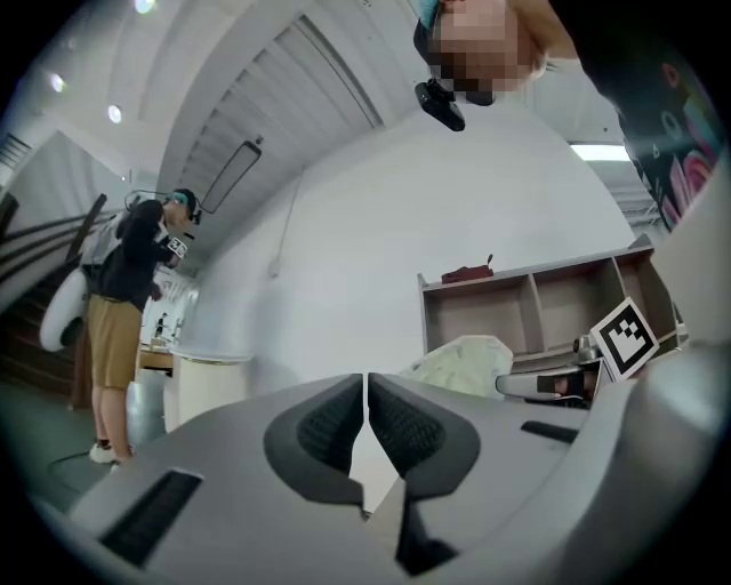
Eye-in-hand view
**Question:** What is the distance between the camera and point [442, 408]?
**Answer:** Approximately 61 mm.

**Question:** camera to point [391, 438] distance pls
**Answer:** Approximately 79 mm.

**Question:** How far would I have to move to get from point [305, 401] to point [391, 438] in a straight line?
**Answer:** Approximately 54 mm.

